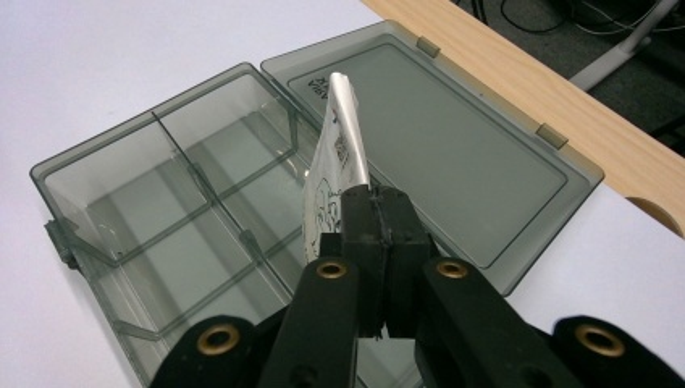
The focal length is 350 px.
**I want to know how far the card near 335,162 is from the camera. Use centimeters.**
approx. 12 centimeters

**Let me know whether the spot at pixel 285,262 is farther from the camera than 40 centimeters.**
no

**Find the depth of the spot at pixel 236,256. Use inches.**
approx. 8 inches

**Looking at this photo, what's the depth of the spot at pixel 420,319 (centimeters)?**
approx. 8 centimeters

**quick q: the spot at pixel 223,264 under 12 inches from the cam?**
yes

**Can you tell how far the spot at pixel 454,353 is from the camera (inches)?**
approx. 2 inches

